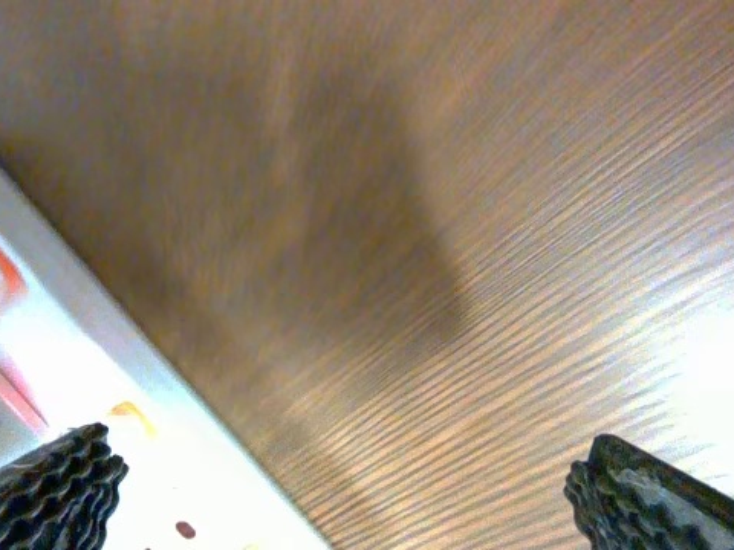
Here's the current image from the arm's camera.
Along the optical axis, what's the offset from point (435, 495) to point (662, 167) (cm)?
-3.1cm
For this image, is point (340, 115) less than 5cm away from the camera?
no
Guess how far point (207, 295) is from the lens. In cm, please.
12.8cm
